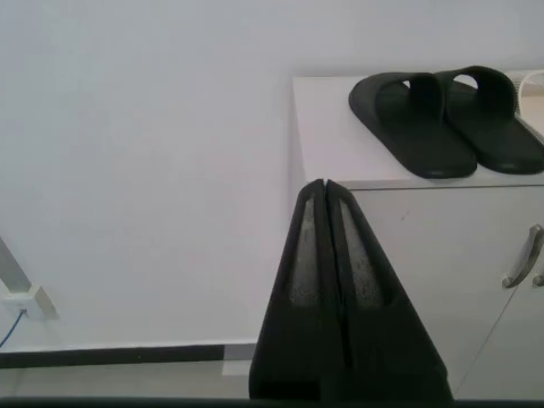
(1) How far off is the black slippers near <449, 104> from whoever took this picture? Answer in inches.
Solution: roughly 15.2 inches
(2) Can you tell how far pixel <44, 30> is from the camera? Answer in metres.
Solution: roughly 0.485 metres
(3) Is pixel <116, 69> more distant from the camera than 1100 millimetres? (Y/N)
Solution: N
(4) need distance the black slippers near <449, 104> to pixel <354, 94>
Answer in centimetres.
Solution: roughly 10.2 centimetres
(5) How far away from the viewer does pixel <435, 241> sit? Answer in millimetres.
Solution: roughly 346 millimetres
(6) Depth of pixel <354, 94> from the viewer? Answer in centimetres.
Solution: roughly 40.6 centimetres
